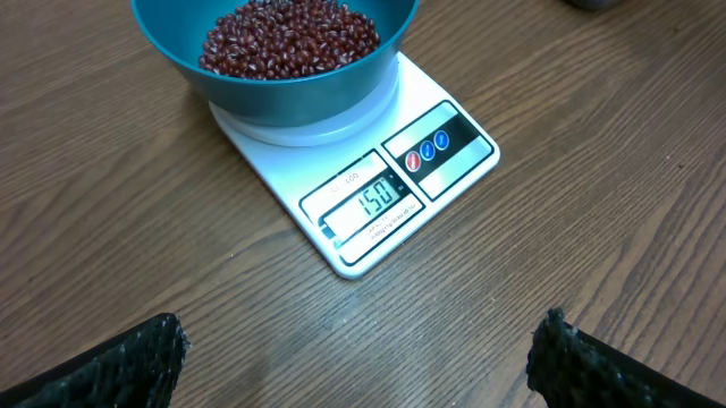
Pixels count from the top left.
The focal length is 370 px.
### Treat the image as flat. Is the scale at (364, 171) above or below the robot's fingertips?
Above

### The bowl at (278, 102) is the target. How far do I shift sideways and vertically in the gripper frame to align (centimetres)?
Left by 4.5 centimetres, then up by 3.5 centimetres

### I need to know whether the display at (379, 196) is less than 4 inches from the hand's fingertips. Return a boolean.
False

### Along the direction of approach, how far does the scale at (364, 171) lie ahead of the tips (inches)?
About 6.6 inches

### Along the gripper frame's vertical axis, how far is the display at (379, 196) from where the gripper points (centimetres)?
Down by 3.2 centimetres

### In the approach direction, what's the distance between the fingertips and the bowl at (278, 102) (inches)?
About 5.1 inches

